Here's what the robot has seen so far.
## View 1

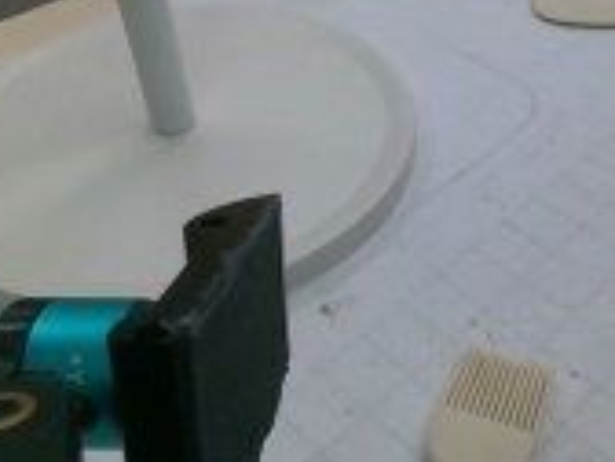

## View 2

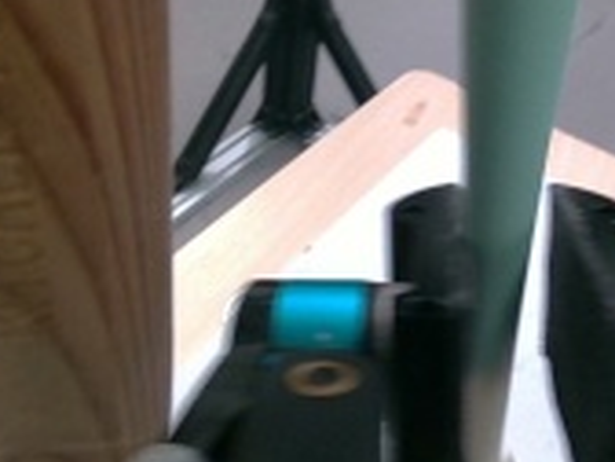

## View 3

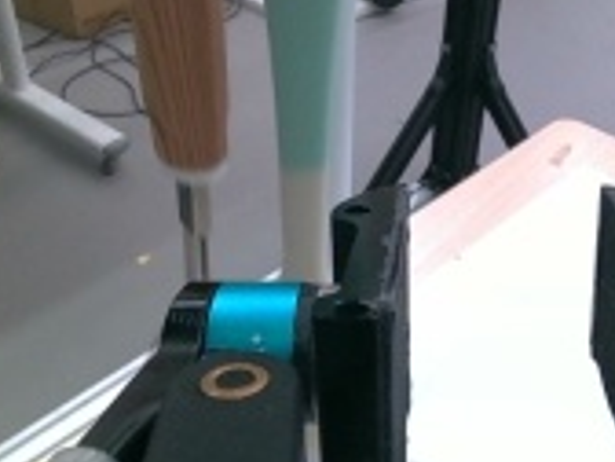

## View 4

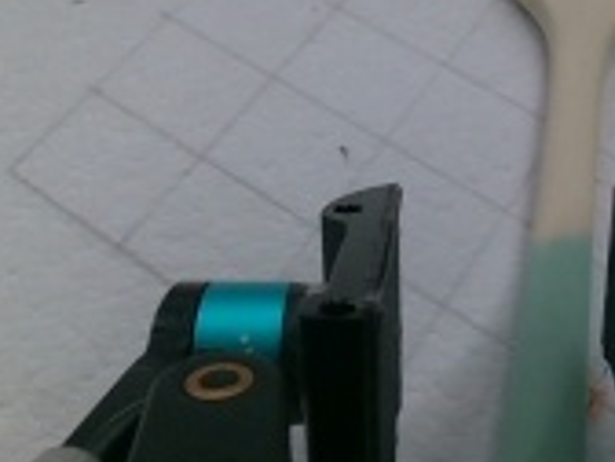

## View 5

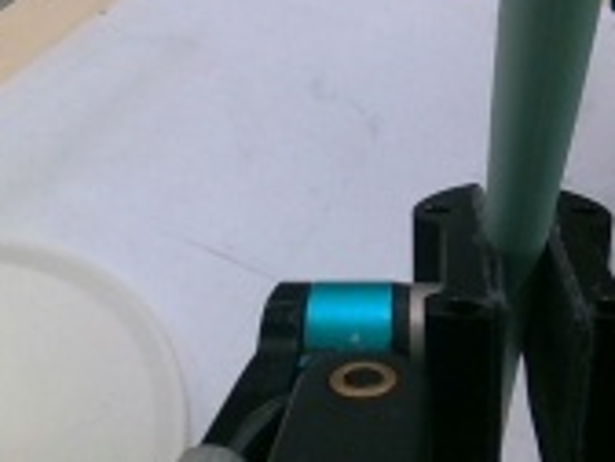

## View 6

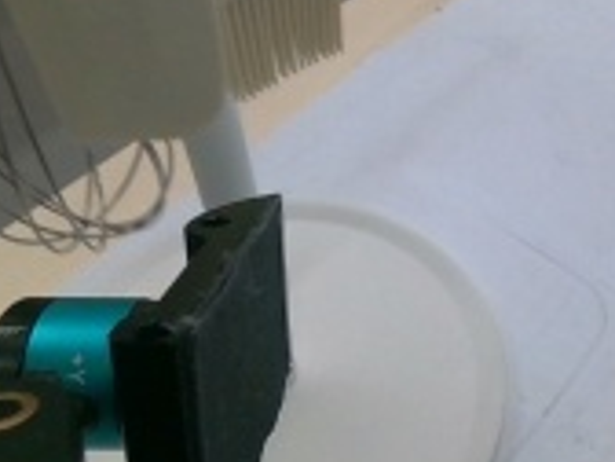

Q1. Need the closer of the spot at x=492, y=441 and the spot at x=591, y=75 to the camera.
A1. the spot at x=492, y=441

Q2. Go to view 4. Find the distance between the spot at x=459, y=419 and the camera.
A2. approx. 113mm

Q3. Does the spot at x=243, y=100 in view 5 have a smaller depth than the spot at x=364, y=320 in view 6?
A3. no

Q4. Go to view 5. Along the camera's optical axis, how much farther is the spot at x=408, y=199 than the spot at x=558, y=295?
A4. approx. 330mm

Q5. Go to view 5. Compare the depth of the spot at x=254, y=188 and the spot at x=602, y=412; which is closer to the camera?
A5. the spot at x=602, y=412

